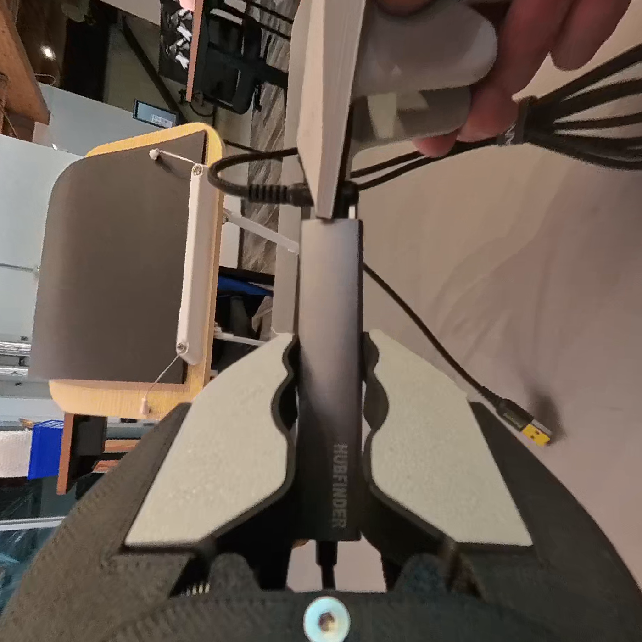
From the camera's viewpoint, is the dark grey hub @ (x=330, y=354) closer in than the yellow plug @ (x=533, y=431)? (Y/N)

Y

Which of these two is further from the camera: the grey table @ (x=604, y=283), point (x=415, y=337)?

point (x=415, y=337)

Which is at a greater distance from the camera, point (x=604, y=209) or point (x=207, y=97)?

point (x=207, y=97)

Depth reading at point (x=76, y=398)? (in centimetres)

44.3

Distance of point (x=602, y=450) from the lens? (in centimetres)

16.8

